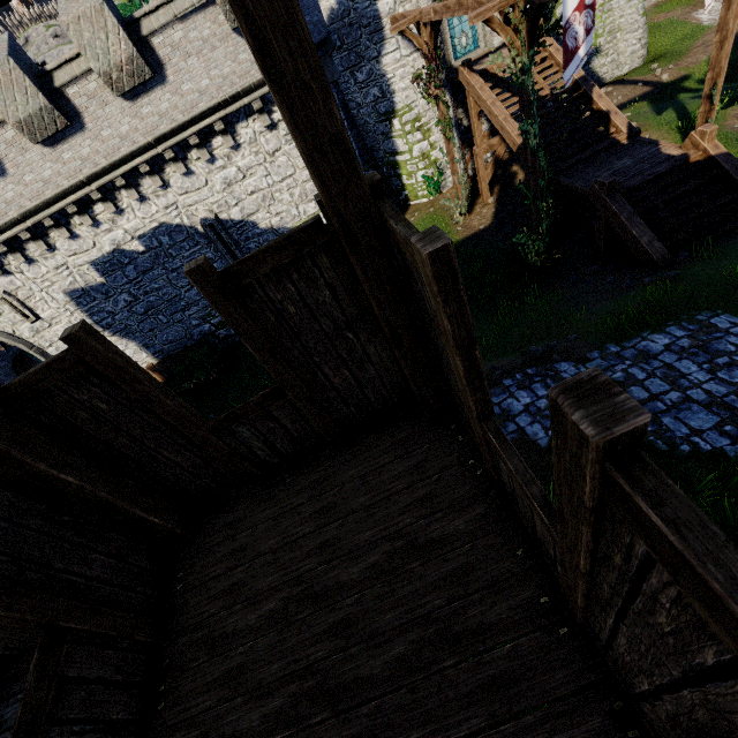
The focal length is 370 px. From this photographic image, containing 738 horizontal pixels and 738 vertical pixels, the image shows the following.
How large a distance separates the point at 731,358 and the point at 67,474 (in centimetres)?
901

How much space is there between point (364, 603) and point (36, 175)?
54.1 ft

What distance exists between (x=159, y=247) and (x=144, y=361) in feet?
19.6

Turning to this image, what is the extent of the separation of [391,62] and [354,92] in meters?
2.32

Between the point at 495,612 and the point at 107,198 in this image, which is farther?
the point at 107,198

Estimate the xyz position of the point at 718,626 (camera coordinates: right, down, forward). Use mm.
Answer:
(628, 463, 663)

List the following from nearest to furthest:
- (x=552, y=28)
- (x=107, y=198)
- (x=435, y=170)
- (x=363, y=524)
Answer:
1. (x=363, y=524)
2. (x=552, y=28)
3. (x=107, y=198)
4. (x=435, y=170)

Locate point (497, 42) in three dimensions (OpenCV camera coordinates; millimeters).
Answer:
(5722, -14549, 16422)

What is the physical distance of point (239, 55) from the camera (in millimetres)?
11586

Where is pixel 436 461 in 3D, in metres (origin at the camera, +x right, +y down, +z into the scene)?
(0.60, 0.83, 3.29)

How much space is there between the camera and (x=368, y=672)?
8.13 ft

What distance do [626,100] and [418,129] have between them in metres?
9.92

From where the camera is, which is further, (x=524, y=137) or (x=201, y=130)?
(x=201, y=130)

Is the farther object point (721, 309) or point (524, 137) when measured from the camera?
point (524, 137)

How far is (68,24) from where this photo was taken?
991 cm

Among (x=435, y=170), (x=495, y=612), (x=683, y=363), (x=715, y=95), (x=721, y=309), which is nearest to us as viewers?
(x=495, y=612)

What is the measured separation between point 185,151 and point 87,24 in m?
3.68

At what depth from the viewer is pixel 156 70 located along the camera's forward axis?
11289 mm

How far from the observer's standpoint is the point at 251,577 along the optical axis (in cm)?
323

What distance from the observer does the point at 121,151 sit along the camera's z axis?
12.3 meters

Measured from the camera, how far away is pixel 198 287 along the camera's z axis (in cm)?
243

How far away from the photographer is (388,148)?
1934cm

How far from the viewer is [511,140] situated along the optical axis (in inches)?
537
